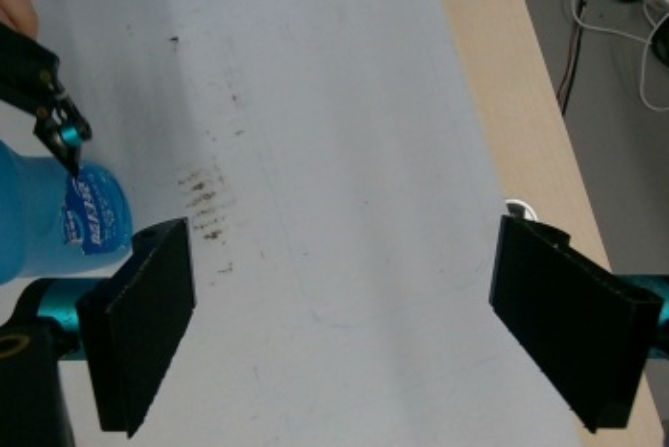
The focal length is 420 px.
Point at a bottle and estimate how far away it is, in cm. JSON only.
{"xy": [4, 221], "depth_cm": 20.9}
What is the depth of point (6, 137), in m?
0.373
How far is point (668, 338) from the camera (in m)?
0.069
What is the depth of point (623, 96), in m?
1.104
